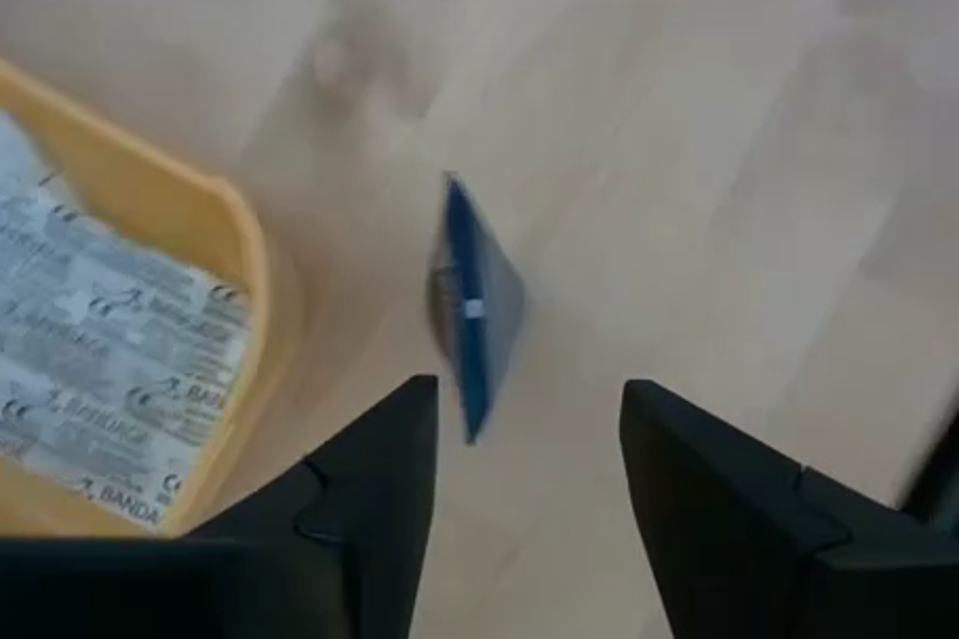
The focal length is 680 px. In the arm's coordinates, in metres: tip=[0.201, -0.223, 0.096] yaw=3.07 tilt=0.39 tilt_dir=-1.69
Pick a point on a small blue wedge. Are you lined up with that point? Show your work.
Small blue wedge: pixel (475, 306)
Spot straight below the gripper: (492, 361)
Gap right in the image ≈ -0.007 m
Gap up in the image ≈ 0.017 m
Image right, in the arm's axes = (cos(yaw), sin(yaw)) = (cos(3.07), sin(3.07)) = (-0.997, 0.072)
Image up, in the arm's axes = (-sin(yaw), cos(yaw)) = (-0.072, -0.997)
Move = gap right * image right + gap up * image up = -0.007 * (-0.997, 0.072) + 0.017 * (-0.072, -0.997) = (0.006, -0.017) m
Target = tip + move = (0.201, -0.223) + (0.006, -0.017) = (0.207, -0.240) m
Distance to move = sqrt(0.006^2 + (-0.017)^2) = 0.018 m
Lined up (within 0.02 m)? 0.018 < 0.02, so yes
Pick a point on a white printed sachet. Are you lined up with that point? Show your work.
White printed sachet: pixel (36, 355)
Spot straight below the gripper: (492, 361)
Gap right in the image ≈ -0.145 m
Gap up in the image ≈ 0.002 m
Image right, in the arm's axes = (cos(yaw), sin(yaw)) = (cos(3.07), sin(3.07)) = (-0.997, 0.072)
Image up, in the arm's axes = (-sin(yaw), cos(yaw)) = (-0.072, -0.997)
Move = gap right * image right + gap up * image up = -0.145 * (-0.997, 0.072) + 0.002 * (-0.072, -0.997) = (0.144, -0.012) m
Target = tip + move = (0.201, -0.223) + (0.144, -0.012) = (0.345, -0.235) m
Distance to move = sqrt(0.144^2 + (-0.012)^2) = 0.144 m
Lined up (within 0.02 m)? 0.144 >= 0.02, so no
